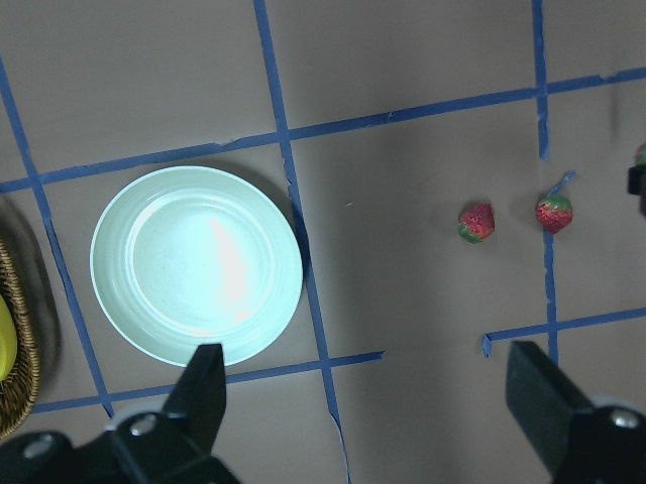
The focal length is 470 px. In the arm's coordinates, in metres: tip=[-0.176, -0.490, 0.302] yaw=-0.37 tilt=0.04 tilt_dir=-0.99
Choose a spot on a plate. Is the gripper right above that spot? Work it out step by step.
Plate: pixel (196, 264)
Where the gripper would land: (340, 209)
Gap right in the image: about -0.141 m
Gap up in the image: about -0.051 m
Image right, in the arm's axes = (cos(yaw), sin(yaw)) = (cos(-0.37), sin(-0.37)) = (0.932, -0.362)
Image up, in the arm's axes = (-sin(yaw), cos(yaw)) = (0.362, 0.932)
Move = gap right * image right + gap up * image up = -0.141 * (0.932, -0.362) + (-0.051) * (0.362, 0.932) = (-0.150, 0.004) m
Goal = tip + move = (-0.176, -0.490) + (-0.150, 0.004) = (-0.326, -0.486) m
Length of the move = sqrt((-0.150)^2 + 0.004^2) = 0.150 m
Lined up (within 0.02 m)? 0.150 >= 0.02, so no
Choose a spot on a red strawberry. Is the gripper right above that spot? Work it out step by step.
Red strawberry: pixel (555, 214)
Where the gripper would land: (340, 209)
Gap right in the image: about 0.194 m
Gap up in the image: about -0.004 m
Image right, in the arm's axes = (cos(yaw), sin(yaw)) = (cos(-0.37), sin(-0.37)) = (0.932, -0.362)
Image up, in the arm's axes = (-sin(yaw), cos(yaw)) = (0.362, 0.932)
Move = gap right * image right + gap up * image up = 0.194 * (0.932, -0.362) + (-0.004) * (0.362, 0.932) = (0.179, -0.074) m
Goal = tip + move = (-0.176, -0.490) + (0.179, -0.074) = (0.003, -0.564) m
Length of the move = sqrt(0.179^2 + (-0.074)^2) = 0.194 m
Lined up (within 0.02 m)? 0.194 >= 0.02, so no
